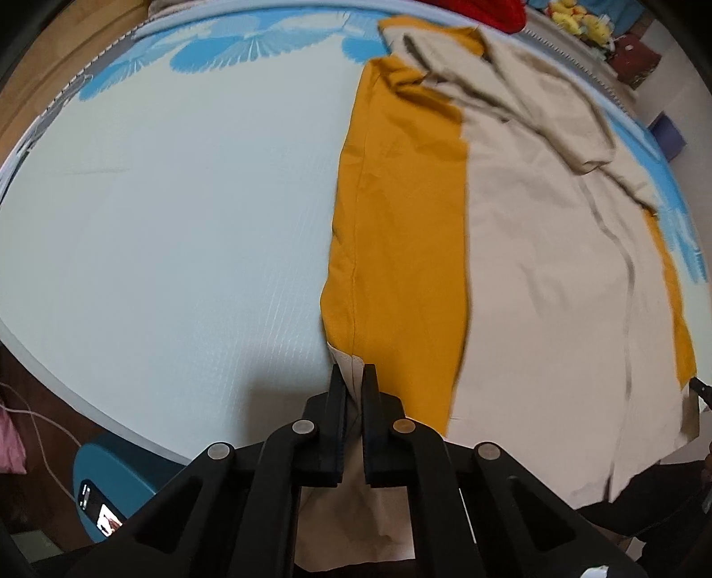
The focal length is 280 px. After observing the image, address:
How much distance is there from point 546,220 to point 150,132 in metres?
0.406

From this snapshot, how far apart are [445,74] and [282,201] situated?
0.834 feet

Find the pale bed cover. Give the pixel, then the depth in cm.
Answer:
(168,221), 17.1 cm

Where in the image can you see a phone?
[97,507]

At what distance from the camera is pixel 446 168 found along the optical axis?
0.195 m

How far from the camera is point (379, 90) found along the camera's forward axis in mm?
215

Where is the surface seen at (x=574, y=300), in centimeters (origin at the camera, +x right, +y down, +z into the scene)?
(18.3, 0.7, 17.8)

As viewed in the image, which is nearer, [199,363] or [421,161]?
[199,363]

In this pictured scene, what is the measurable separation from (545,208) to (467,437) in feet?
0.680

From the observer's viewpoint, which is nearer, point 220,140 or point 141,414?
point 141,414

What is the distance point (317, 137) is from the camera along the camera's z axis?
21.2cm

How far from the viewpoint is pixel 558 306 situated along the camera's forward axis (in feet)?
0.581

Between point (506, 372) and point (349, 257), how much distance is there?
0.418 ft

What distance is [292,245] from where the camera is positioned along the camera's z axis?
0.177 m

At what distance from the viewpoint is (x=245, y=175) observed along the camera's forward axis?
0.628 ft

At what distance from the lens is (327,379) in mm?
153

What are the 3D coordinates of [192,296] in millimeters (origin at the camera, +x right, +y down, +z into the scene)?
(-107, 4, 158)

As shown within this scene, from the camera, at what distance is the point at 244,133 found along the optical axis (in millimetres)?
206

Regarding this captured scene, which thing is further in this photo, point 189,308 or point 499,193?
point 499,193
